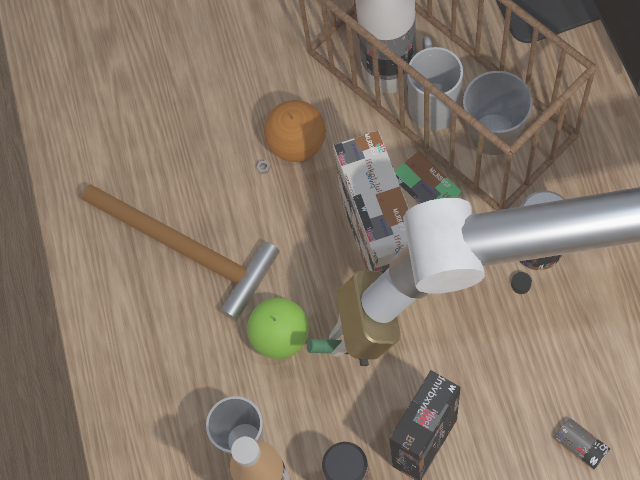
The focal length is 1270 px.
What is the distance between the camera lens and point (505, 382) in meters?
1.63

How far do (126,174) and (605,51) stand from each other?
0.69 metres

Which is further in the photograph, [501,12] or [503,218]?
[501,12]

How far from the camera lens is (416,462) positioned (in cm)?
147.4

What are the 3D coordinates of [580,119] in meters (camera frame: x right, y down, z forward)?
(0.345, -0.159, 1.685)

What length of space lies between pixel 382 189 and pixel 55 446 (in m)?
1.21

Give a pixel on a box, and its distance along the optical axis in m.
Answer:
[371, 199], 1.524 m

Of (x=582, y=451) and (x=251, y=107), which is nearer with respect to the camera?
(x=582, y=451)

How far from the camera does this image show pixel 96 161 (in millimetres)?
1784

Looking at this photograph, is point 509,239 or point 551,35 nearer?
point 509,239

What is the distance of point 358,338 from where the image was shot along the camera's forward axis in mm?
1445

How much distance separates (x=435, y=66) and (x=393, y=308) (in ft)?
1.49

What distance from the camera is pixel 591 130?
174.3cm

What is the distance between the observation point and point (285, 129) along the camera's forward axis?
169.6cm

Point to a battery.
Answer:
(582, 443)

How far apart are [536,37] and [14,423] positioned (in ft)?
4.56

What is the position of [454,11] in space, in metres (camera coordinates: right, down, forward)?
(0.183, -0.311, 1.732)

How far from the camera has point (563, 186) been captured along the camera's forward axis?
1.72 m

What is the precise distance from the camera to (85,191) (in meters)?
1.74
